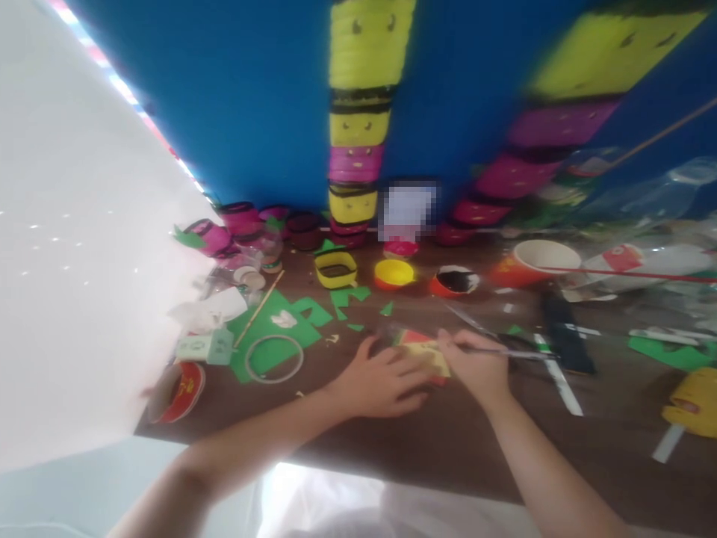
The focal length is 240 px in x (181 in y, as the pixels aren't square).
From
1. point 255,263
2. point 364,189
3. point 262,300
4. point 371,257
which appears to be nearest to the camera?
point 364,189

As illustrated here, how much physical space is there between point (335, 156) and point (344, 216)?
103 mm

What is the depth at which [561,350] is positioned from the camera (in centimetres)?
39.5

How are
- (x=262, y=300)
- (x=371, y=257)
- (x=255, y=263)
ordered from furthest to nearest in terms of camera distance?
(x=371, y=257) > (x=262, y=300) > (x=255, y=263)

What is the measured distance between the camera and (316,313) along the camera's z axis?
0.40m

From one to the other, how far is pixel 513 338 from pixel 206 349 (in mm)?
440

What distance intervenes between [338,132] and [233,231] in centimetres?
24.0

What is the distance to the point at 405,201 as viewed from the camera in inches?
16.92

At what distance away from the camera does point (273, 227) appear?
0.41 m

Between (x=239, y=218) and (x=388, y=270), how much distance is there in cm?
27.7

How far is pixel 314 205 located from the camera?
41.6 cm

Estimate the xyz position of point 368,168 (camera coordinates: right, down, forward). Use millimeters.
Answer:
(10, -161, 297)

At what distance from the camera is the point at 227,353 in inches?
13.10

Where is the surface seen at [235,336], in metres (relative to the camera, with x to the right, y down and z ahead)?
(-0.203, 0.150, 0.361)

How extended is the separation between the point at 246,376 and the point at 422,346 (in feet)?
0.87

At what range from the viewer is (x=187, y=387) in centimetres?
28.0

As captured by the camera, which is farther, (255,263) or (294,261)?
(294,261)

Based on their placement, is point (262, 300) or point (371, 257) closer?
point (262, 300)

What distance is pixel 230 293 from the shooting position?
353 millimetres

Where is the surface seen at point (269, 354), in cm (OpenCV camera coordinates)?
(-13.7, 17.5, 34.7)

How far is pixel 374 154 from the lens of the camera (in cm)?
28.7

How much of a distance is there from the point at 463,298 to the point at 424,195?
0.23 m

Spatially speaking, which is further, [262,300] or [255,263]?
[262,300]
